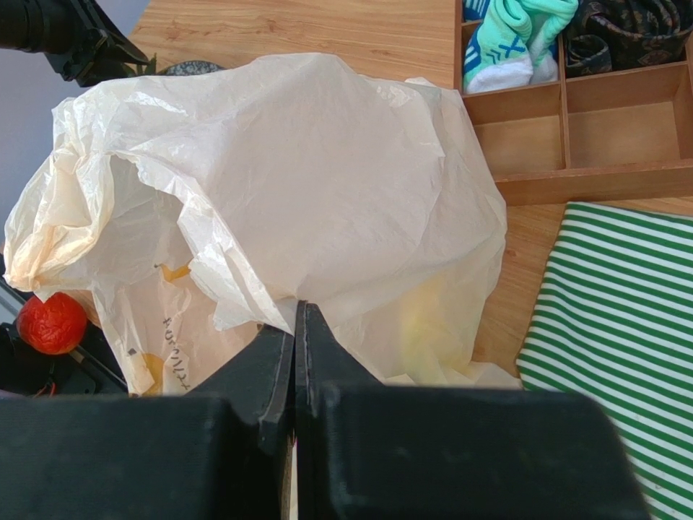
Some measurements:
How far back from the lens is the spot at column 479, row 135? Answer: The image puts the spot at column 479, row 135 at a depth of 469 mm.
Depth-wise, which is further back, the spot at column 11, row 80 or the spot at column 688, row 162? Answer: When the spot at column 11, row 80 and the spot at column 688, row 162 are compared by camera distance, the farther is the spot at column 11, row 80.
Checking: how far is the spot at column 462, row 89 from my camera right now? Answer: The estimated depth of the spot at column 462, row 89 from the camera is 451 mm.
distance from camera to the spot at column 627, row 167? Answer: The z-distance from the camera to the spot at column 627, row 167 is 372 mm.
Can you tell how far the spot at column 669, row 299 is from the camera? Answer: The spot at column 669, row 299 is at a depth of 372 mm.
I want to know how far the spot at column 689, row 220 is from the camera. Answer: In camera coordinates, the spot at column 689, row 220 has a depth of 381 mm.
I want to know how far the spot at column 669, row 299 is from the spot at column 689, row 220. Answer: Going straight from the spot at column 669, row 299 to the spot at column 689, row 220 covers 63 mm.
